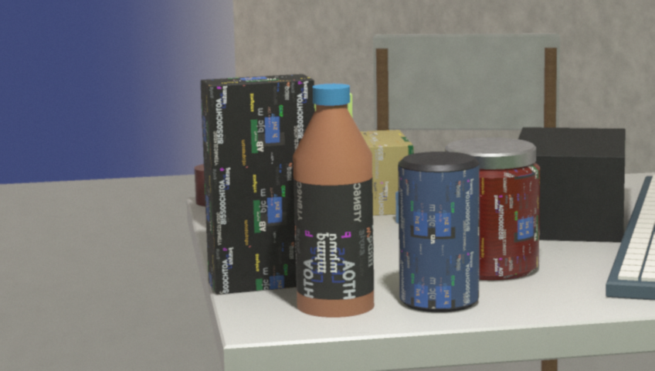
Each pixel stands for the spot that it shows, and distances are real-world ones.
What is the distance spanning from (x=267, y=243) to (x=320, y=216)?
10.1 cm

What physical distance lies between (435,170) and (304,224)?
0.372ft

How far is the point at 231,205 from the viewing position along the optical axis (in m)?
1.227

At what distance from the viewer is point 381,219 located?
149.3 centimetres

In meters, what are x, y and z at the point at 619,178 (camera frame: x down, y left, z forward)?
(-0.007, -0.276, 1.369)

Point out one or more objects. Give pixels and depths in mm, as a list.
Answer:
- jar (506, 205): 1246 mm

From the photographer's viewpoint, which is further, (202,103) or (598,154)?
(598,154)

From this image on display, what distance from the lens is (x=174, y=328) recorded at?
13.039 feet

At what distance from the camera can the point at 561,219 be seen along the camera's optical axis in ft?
4.554

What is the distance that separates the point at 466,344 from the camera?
1136 millimetres

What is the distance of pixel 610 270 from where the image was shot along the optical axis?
129.1 centimetres

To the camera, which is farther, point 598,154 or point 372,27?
point 372,27

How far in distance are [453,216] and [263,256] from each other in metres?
0.181

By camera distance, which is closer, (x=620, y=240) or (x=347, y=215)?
(x=347, y=215)

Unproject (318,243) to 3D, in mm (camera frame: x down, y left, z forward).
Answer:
(47, 7, 1161)

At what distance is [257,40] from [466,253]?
5.448 metres

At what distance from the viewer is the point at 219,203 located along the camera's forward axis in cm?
122.4

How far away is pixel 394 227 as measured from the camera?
1.460 m
